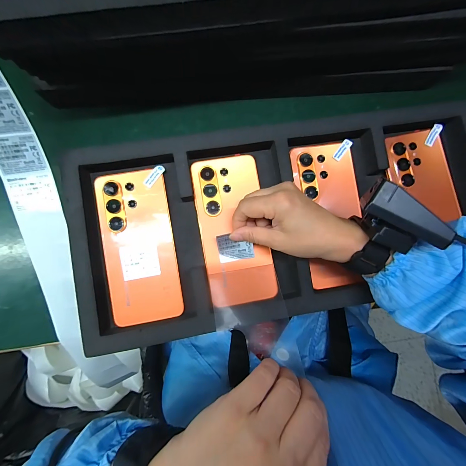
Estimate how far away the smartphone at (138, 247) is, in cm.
26.5
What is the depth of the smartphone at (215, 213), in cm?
27.3
